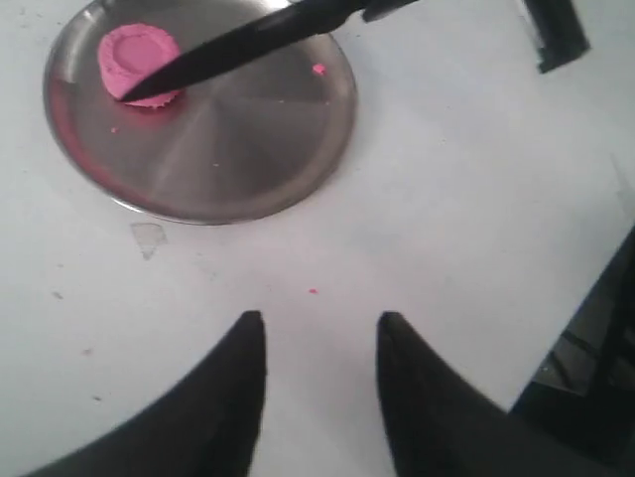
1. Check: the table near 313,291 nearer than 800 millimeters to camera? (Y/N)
Y
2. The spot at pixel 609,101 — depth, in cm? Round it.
About 51 centimeters from the camera.
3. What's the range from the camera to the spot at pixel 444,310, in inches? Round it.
Approximately 15 inches.
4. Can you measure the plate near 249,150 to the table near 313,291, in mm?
I'd say 133 millimeters.
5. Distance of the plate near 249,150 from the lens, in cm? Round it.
42 centimeters or so.
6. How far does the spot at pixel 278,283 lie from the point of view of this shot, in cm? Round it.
Approximately 38 centimeters.
